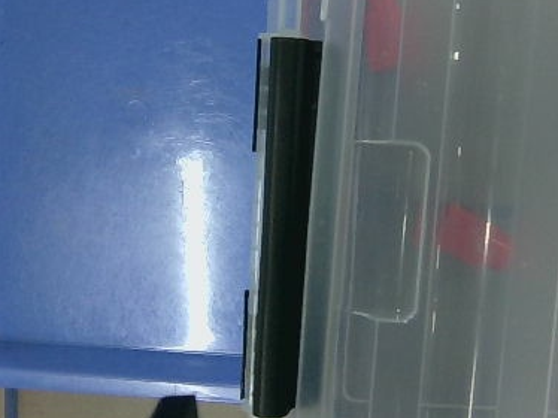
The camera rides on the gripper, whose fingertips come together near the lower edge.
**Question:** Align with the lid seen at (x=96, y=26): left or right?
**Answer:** left

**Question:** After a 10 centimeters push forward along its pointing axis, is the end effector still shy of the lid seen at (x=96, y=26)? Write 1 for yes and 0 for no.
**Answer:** 1

